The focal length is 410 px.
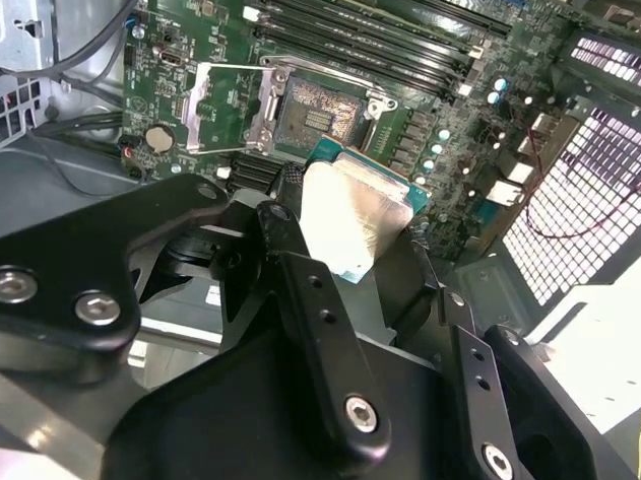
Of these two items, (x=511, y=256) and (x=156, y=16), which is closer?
(x=156, y=16)

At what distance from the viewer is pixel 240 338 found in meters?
0.096

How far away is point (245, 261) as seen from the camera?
0.107 m

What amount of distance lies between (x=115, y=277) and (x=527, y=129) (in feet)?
0.983

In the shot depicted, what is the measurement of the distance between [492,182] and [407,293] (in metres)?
0.211

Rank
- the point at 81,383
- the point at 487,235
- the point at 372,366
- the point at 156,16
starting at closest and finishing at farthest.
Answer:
the point at 81,383 < the point at 372,366 < the point at 156,16 < the point at 487,235

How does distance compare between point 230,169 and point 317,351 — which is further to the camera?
point 230,169

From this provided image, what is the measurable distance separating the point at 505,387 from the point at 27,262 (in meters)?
0.108

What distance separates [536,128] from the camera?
0.936 feet

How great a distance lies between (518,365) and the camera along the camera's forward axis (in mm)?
102

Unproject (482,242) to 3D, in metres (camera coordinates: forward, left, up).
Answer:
(0.334, -0.134, -0.002)

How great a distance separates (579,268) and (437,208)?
0.129 meters

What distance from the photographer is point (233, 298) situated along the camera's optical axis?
105mm

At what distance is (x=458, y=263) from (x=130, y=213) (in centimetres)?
31.5

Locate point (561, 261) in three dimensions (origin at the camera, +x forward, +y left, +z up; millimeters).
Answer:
(251, -151, -13)

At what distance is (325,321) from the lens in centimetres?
8.0

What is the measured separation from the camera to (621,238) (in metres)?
0.212

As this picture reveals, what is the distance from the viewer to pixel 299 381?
0.068m

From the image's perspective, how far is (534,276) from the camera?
0.889ft

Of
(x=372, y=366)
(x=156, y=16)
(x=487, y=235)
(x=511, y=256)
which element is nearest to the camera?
(x=372, y=366)

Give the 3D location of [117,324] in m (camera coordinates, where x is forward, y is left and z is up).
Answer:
(0.060, 0.030, -0.013)

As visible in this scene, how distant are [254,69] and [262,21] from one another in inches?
1.25
